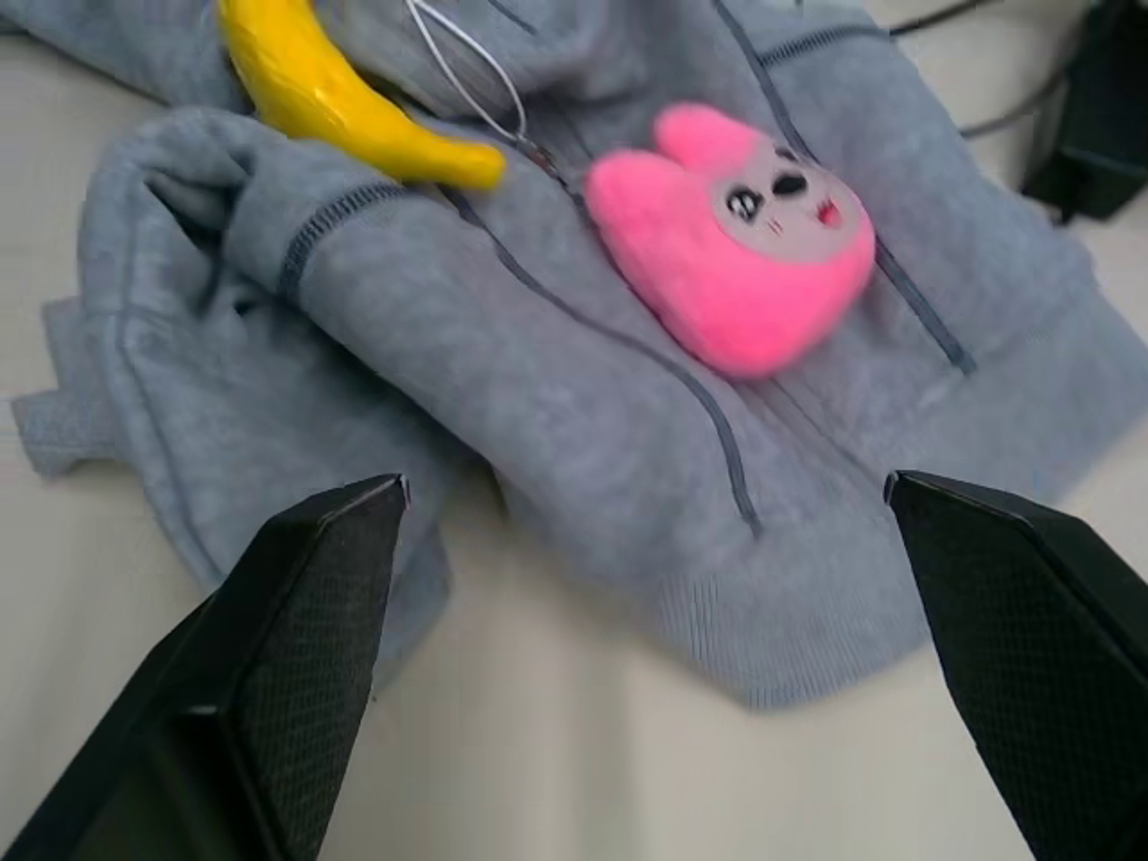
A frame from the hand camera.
[request] Let's figure out how wide the plush at (747, 250) is. Measure in centimetres.
[reply] 9.2
[request] How far does the banana at (332, 90) lie from the point of view of this shot, in centimetres?
[reply] 21.4
[request] What's the distance from my viewpoint to the jacket at (610, 411), in centimetres?
[reply] 18.0
[request] How far away from the viewer does the plush at (747, 250) sit, in centimetres?
[reply] 21.9
